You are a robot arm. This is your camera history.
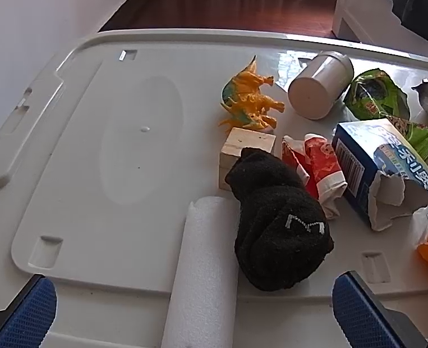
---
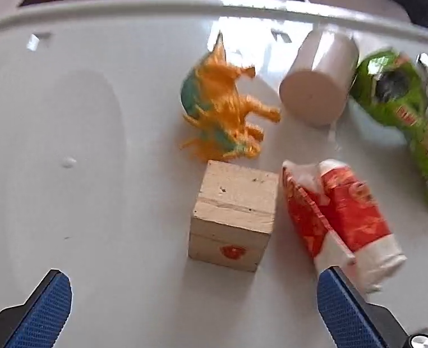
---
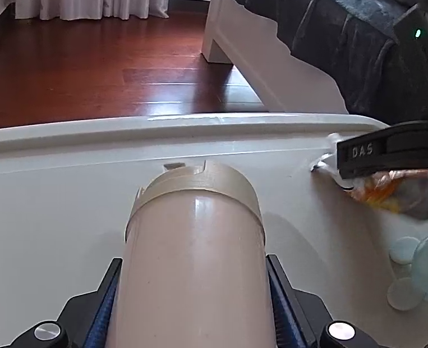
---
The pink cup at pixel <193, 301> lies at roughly 7.7 cm from the camera.
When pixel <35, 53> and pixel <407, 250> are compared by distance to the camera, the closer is pixel <407, 250>.
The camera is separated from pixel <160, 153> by 30.6 cm.
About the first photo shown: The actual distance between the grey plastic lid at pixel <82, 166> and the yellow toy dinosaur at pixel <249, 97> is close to 15.6 cm.
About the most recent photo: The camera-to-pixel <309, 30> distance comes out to 62.0 cm.
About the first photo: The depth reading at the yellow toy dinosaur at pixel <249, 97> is 30.0 cm.
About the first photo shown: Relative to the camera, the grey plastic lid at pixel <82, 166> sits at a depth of 26.9 cm.
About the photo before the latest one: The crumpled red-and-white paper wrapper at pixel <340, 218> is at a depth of 15.6 cm.
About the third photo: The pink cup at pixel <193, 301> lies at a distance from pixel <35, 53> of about 147.4 cm.
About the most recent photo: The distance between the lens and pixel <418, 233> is 29.1 cm.
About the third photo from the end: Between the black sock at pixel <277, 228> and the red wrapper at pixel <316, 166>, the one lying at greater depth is the red wrapper.
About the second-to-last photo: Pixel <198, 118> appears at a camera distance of 19.3 cm.
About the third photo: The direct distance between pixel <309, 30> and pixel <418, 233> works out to 47.1 cm.
